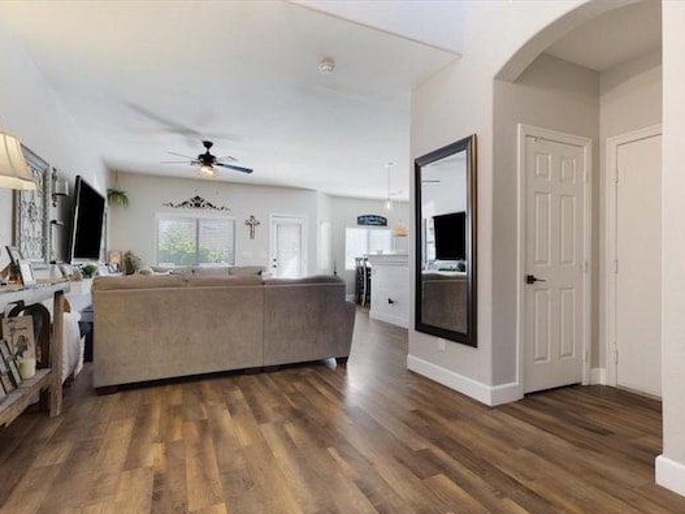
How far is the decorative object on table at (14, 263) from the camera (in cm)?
222.3
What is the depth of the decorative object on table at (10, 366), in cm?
210.4
